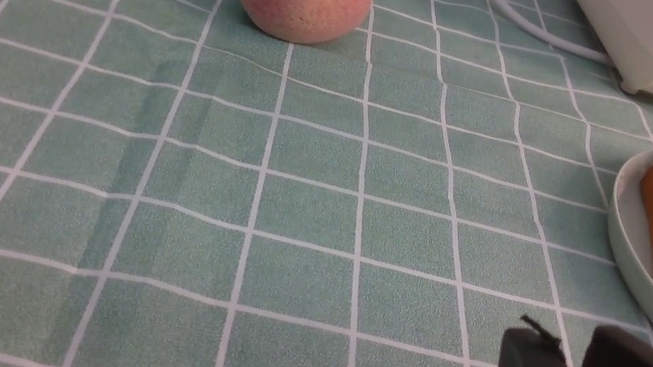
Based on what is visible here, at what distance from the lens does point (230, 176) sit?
0.271 meters

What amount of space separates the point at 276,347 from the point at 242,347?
0.041ft

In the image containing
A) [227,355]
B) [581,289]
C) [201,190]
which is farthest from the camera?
[581,289]

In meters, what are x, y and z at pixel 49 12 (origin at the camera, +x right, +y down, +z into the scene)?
(-0.131, -0.081, 0.303)

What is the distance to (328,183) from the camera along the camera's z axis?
0.291 metres

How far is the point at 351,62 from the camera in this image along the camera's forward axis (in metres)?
0.375

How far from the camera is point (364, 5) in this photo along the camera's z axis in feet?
1.165

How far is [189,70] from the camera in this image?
31.2cm

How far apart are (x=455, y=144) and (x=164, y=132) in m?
0.163

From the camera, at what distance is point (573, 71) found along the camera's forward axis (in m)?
0.477

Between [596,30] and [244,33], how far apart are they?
0.305 meters

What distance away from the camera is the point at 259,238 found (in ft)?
0.827

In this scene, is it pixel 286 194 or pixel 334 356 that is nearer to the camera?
pixel 334 356

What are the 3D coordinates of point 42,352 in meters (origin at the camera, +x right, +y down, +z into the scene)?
(-0.086, 0.051, 0.188)

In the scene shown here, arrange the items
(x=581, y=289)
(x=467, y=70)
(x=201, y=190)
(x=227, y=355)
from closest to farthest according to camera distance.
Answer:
1. (x=227, y=355)
2. (x=201, y=190)
3. (x=581, y=289)
4. (x=467, y=70)

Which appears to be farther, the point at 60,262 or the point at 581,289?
the point at 581,289

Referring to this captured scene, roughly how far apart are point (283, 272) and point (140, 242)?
2.16 inches

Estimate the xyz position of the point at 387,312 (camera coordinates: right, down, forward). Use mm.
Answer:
(24, 52, 249)

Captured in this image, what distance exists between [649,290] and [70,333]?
0.248 m

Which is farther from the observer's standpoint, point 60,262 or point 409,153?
point 409,153

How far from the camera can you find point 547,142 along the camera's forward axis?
1.279 ft

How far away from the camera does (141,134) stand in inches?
10.59

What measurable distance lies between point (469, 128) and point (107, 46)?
0.664 feet
